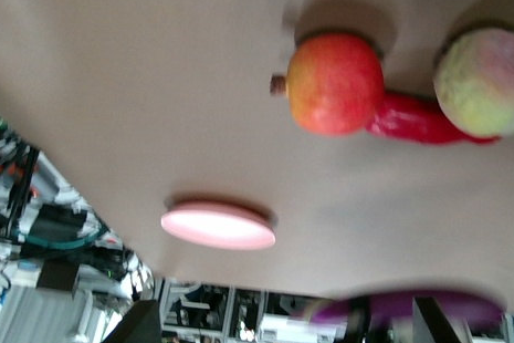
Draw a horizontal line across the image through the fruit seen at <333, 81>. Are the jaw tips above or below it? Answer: below
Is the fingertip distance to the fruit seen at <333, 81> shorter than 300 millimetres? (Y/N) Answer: Y
